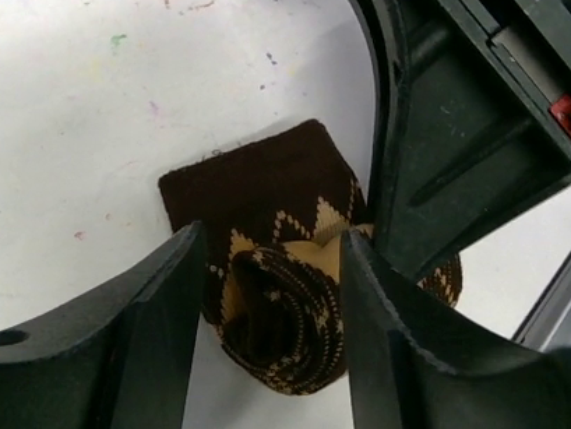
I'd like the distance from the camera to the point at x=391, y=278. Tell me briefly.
0.107 m.

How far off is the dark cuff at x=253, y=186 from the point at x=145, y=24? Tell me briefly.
Approximately 0.082 m.

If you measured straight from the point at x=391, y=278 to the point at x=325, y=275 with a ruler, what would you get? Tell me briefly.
Roughly 0.075 m.

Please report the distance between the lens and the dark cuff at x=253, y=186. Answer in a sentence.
The dark cuff at x=253, y=186 sits about 0.209 m away.

